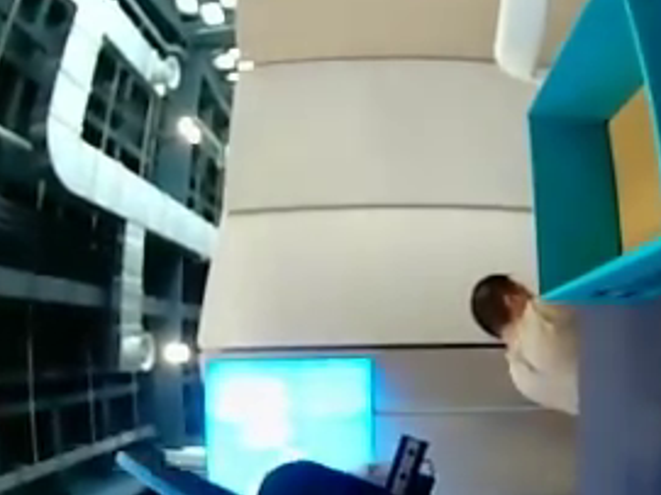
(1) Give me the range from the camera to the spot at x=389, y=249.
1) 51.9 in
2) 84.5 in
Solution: 2
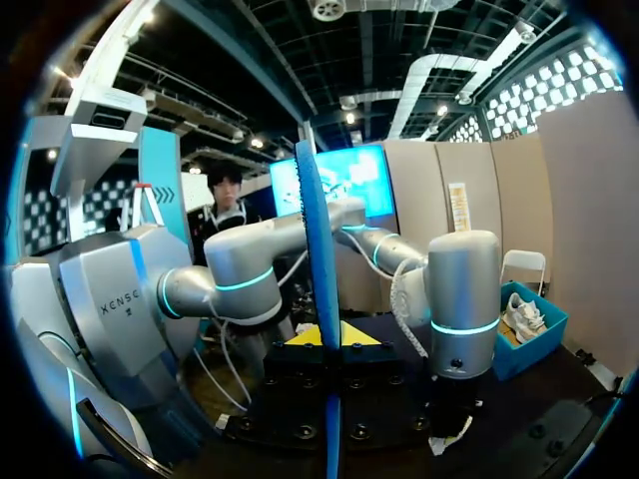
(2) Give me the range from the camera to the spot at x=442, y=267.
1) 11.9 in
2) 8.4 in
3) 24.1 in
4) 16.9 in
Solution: 2
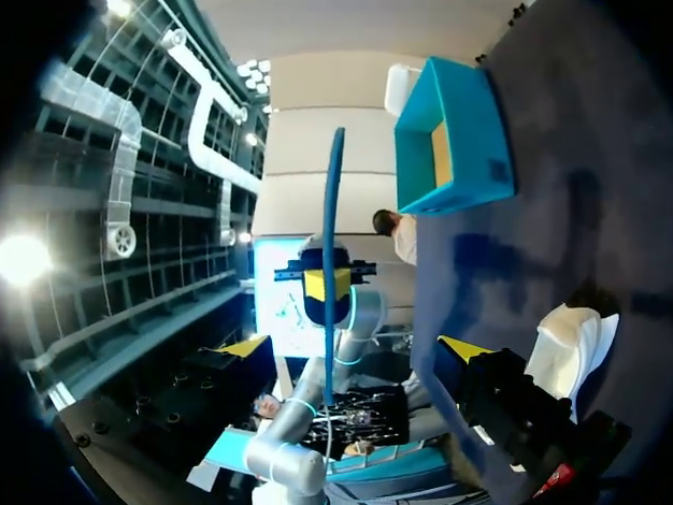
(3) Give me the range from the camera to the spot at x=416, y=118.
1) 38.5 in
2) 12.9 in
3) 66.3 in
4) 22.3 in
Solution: 4
